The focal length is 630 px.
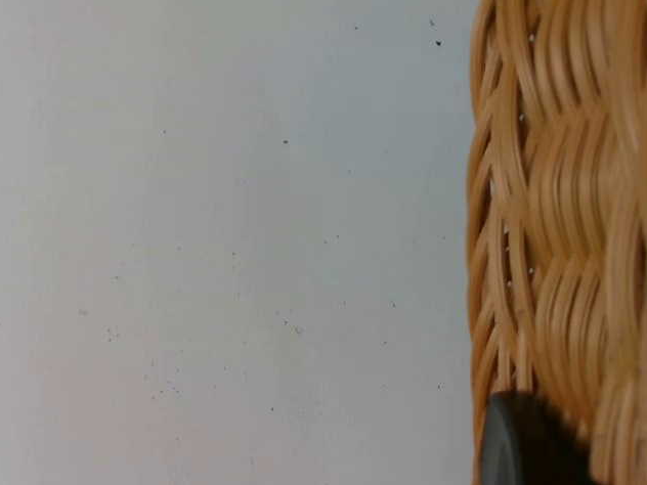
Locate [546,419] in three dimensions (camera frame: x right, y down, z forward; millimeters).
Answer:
(37, 29, 103)

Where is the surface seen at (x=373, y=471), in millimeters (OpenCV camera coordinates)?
(21, 97, 267)

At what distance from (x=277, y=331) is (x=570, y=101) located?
0.591 ft

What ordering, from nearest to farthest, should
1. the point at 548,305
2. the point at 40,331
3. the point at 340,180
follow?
the point at 548,305
the point at 40,331
the point at 340,180

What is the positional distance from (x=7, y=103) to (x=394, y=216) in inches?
6.33

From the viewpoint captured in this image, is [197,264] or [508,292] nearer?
[508,292]

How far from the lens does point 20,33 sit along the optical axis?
0.789 feet

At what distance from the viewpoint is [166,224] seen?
25.1cm

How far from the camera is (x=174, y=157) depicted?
0.838ft

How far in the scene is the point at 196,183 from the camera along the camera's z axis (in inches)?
10.11

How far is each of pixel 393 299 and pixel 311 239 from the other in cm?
4.6

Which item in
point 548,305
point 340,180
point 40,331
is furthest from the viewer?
point 340,180

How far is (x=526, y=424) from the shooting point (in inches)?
3.85

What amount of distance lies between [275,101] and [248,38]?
2.9cm

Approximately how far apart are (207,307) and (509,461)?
174mm

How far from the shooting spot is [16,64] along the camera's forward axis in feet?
0.783

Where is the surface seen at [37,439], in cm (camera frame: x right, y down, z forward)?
(-10.3, 7.1, 22.7)

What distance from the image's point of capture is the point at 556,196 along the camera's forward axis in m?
0.100

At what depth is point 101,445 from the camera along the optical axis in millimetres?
234

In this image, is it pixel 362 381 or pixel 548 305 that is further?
pixel 362 381

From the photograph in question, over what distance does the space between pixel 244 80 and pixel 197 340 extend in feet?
0.362

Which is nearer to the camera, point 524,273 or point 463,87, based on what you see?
point 524,273

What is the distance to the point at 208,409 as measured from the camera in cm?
24.9
